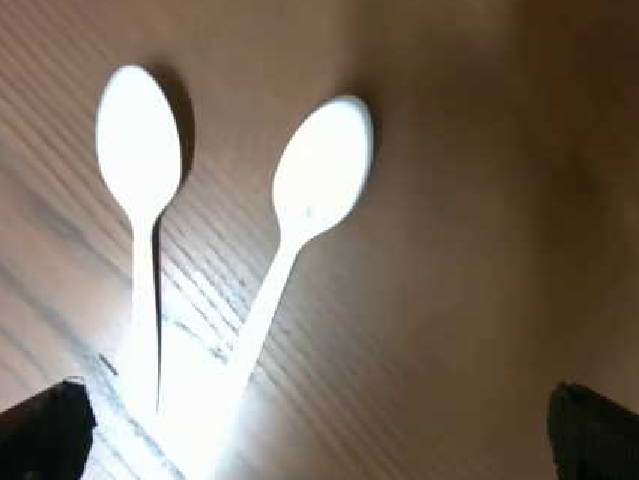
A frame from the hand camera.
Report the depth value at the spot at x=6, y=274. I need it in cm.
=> 23.8 centimetres
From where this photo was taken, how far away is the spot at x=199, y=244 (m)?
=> 0.233 metres
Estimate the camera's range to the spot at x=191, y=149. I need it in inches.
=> 8.9 inches
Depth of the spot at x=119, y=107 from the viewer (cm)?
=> 21.3 centimetres
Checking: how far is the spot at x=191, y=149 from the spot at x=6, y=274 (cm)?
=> 11.3 centimetres
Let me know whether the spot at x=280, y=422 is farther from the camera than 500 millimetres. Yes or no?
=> no
